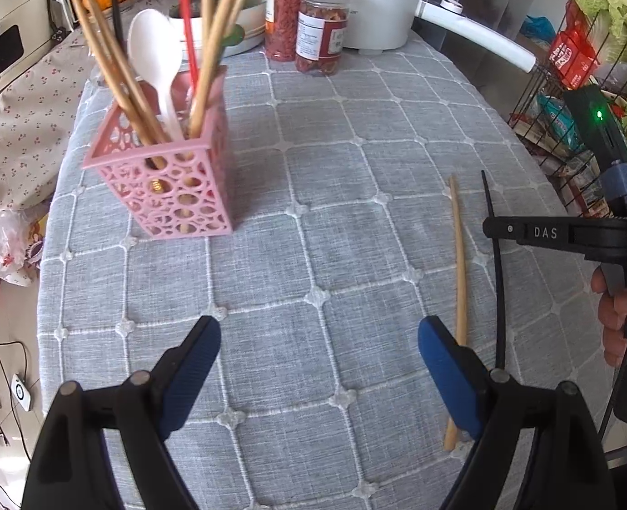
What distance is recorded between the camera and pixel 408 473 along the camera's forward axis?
0.136 metres

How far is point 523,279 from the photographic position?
0.660 feet

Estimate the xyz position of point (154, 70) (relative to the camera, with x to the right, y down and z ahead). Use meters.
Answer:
(-0.100, -0.113, 0.124)

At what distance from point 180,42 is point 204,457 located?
0.253 metres

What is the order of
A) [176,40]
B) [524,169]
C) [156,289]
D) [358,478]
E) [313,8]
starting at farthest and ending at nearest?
[524,169]
[313,8]
[156,289]
[358,478]
[176,40]

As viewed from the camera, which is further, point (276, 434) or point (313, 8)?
point (313, 8)

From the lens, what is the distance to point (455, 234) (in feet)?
0.710

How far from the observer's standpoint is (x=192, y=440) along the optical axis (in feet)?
0.450

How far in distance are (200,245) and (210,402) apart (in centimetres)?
11.2

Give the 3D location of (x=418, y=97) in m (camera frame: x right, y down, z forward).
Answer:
(0.133, -0.198, 0.295)

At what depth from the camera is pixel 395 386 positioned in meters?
0.163

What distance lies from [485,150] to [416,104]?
0.328ft

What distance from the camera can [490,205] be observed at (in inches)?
9.16

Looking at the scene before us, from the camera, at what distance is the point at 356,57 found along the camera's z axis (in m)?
0.322

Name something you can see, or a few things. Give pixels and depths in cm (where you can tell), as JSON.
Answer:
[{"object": "wooden chopstick", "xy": [461, 277], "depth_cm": 19.7}, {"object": "white spoon", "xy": [157, 59], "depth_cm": 12.0}, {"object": "pink lattice basket", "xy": [171, 186], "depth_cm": 14.5}, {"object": "white pot", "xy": [370, 0]}]

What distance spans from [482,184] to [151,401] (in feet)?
1.010

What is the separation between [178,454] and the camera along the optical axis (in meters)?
0.131

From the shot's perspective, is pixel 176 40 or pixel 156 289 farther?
pixel 156 289
